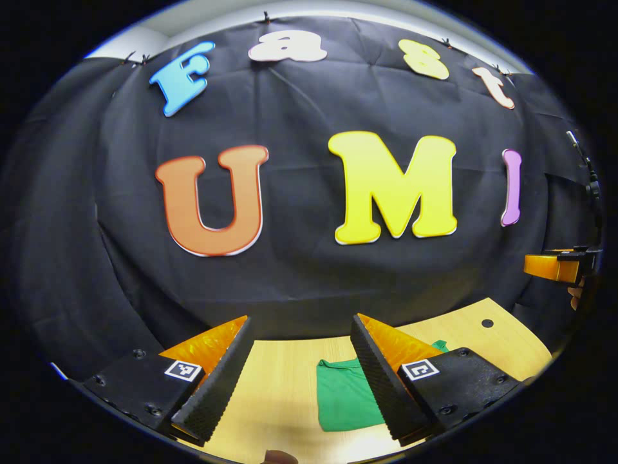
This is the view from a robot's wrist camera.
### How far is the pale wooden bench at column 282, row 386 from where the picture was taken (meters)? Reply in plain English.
In camera coordinates, the pale wooden bench at column 282, row 386 has a depth of 0.380 m.

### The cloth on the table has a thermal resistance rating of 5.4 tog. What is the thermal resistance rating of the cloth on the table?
The thermal resistance rating of the cloth is 5.4 tog.

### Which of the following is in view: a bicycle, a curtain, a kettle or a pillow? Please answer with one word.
Curtain

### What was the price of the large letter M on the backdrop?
The price of the letter M cannot be determined from the photo.

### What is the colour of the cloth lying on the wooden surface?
Green

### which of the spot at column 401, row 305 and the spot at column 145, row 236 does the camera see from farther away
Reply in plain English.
Depth comparison of the spot at column 401, row 305 and the spot at column 145, row 236: the farther is the spot at column 401, row 305.

